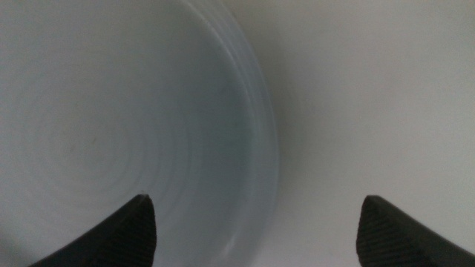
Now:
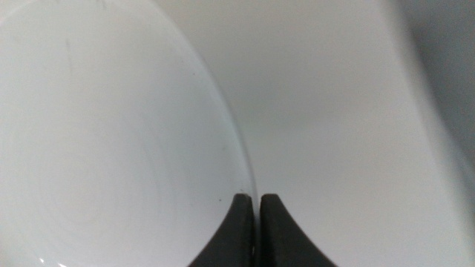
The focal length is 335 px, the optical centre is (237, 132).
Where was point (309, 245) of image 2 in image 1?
on the gripper
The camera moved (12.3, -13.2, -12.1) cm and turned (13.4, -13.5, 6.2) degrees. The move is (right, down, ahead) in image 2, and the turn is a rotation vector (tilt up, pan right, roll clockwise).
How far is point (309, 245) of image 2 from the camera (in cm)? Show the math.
In image 1: it moves with the camera, so can't triangulate
Depth ≈ 8.3 cm
